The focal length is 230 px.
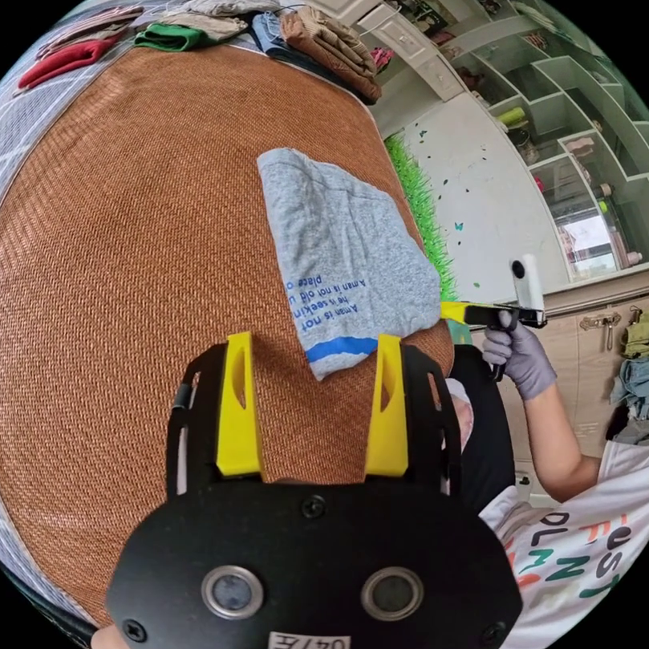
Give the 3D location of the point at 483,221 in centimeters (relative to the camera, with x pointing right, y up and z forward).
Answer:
(153.8, 100.9, 175.4)

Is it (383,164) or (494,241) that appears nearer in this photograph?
(383,164)

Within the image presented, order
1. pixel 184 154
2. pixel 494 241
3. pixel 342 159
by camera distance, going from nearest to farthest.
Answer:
pixel 184 154
pixel 342 159
pixel 494 241

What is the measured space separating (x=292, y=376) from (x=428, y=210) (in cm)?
259.8

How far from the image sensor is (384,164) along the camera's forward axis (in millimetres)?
771

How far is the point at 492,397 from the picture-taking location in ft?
2.042

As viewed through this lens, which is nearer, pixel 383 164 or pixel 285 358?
pixel 285 358

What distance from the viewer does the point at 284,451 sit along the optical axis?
288mm

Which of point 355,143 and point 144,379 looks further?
point 355,143

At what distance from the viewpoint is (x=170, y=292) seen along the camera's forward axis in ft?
0.817

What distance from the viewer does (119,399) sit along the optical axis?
0.613 feet

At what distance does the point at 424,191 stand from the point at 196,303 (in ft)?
9.022

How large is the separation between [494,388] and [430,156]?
2614 millimetres

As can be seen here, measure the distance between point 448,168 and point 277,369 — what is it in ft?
9.028

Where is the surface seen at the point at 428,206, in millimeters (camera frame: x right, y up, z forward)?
(1163, 1312, 2183)

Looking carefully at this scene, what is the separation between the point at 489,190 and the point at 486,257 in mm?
683

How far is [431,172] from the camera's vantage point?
80.97 inches

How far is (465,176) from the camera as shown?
177.8 centimetres

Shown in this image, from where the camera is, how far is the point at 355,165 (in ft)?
2.045

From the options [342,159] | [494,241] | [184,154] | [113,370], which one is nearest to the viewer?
[113,370]

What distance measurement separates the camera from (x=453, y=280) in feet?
6.905

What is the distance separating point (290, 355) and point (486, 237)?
2.319 meters

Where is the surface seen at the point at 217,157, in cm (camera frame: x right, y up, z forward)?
(-19.5, 31.2, 32.4)
